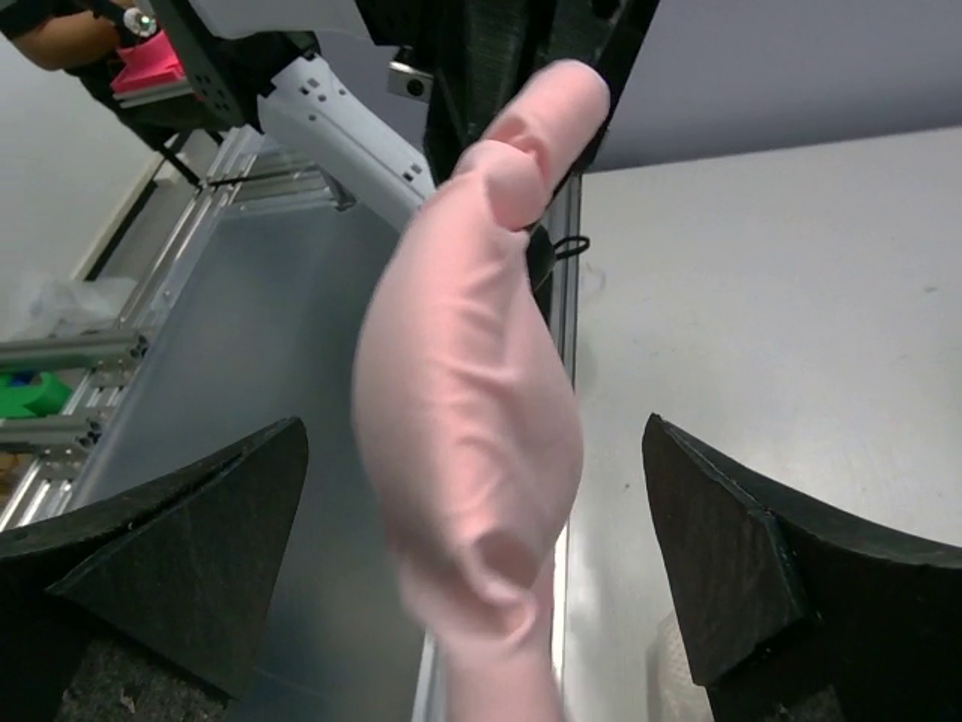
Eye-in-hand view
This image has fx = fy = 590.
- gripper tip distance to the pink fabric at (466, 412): 6 centimeters
